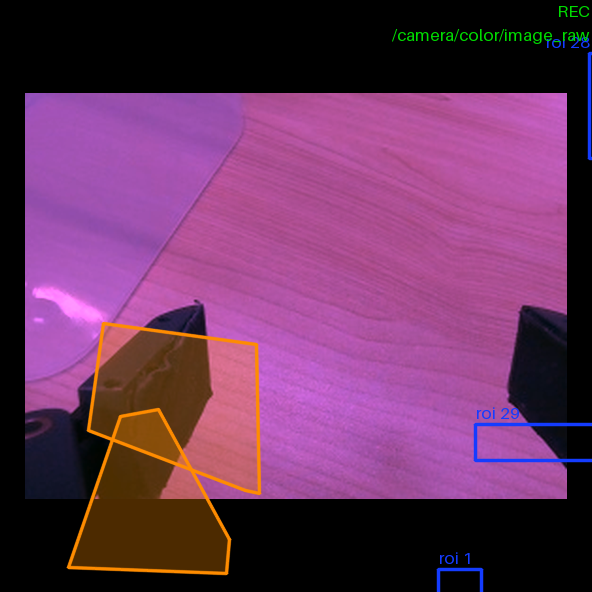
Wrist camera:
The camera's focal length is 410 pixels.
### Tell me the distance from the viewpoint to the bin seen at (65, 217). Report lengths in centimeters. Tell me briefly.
Maybe 18.9 centimetres.

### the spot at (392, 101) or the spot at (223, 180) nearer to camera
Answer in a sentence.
The spot at (223, 180) is closest.

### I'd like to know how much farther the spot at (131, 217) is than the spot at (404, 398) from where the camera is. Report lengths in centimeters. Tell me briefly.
3.6 centimetres behind.

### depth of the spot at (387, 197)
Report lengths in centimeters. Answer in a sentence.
I'd say 20.1 centimetres.

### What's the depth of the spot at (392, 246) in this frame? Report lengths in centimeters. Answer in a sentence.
I'd estimate 18.7 centimetres.

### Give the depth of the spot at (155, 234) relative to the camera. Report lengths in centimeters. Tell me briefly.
Around 18.6 centimetres.

